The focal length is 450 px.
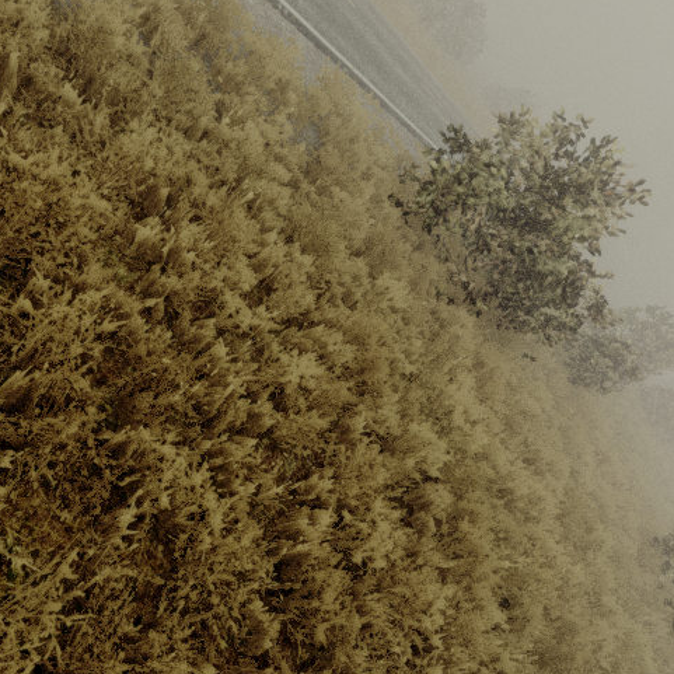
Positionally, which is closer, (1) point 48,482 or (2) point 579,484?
(1) point 48,482

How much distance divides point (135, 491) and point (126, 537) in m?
0.26

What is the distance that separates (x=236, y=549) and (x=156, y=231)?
2.32 meters

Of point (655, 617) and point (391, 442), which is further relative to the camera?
point (655, 617)

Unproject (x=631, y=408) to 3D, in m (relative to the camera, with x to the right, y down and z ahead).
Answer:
(13.77, 3.23, 22.07)

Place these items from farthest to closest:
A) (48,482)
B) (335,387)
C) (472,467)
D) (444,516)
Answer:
(472,467), (444,516), (335,387), (48,482)

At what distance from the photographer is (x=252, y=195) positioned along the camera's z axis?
4699mm

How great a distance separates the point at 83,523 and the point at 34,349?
103cm

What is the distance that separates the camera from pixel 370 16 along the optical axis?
518 inches

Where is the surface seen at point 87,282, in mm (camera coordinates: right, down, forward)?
(-1618, -362, 2817)

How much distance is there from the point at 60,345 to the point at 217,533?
1405 millimetres

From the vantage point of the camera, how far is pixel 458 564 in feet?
16.0

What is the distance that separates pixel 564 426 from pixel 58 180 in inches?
423

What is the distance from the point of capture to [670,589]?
1131 cm

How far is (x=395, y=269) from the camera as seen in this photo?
6.90 meters

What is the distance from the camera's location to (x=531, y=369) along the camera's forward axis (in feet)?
35.3

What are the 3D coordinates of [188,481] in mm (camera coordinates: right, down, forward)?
(-885, 841, 2714)

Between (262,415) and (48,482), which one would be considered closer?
(48,482)

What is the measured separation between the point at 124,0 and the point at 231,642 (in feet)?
19.3

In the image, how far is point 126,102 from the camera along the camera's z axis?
3940mm

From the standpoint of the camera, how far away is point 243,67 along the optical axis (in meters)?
5.03

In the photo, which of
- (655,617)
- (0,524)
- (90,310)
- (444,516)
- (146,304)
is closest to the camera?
(0,524)

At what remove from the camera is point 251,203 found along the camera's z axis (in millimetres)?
5036
